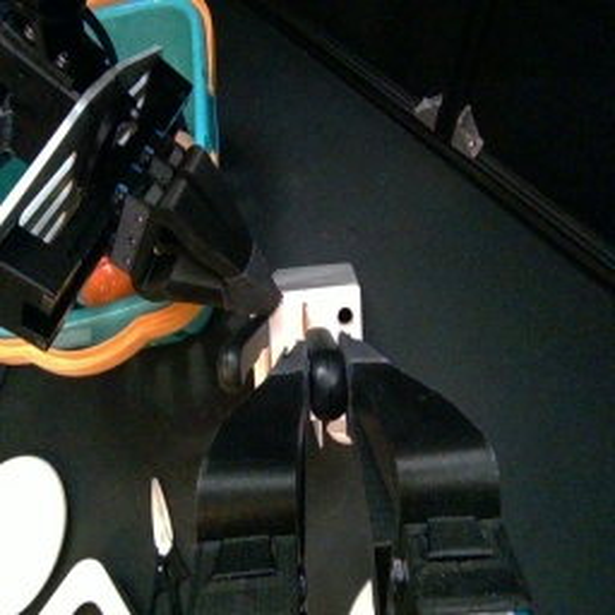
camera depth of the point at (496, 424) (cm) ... 33.6
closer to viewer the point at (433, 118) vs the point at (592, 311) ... point at (592, 311)
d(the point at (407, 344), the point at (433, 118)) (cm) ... 20.1
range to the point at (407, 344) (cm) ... 36.8
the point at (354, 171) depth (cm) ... 44.4
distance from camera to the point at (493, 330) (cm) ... 36.5
